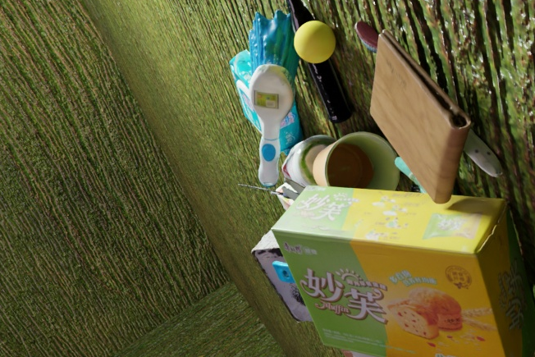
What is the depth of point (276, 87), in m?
0.865
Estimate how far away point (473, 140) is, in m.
0.606
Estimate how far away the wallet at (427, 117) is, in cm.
60.4
